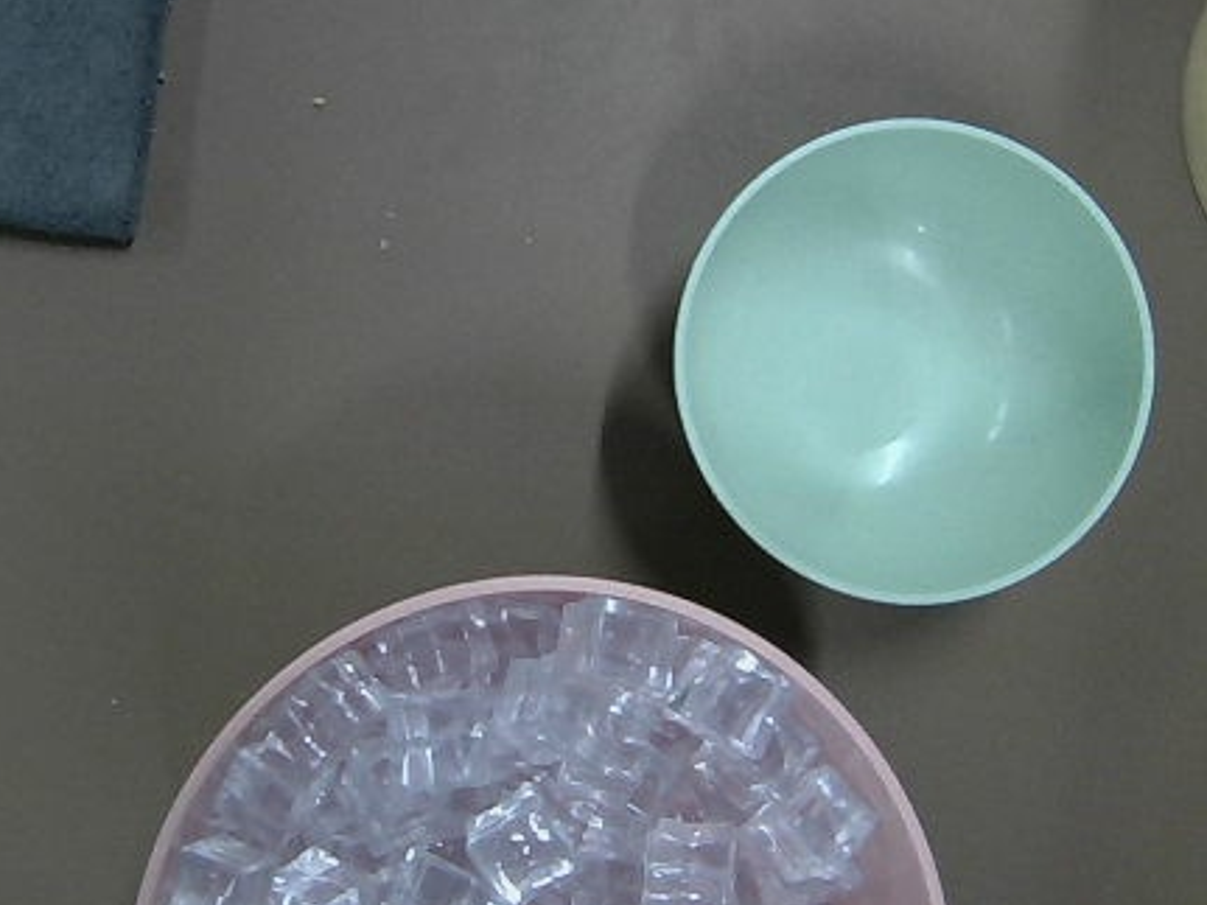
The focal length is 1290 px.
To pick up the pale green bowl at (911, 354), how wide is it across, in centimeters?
Around 13.4 cm across.
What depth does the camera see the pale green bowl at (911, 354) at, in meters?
0.405 m or so.
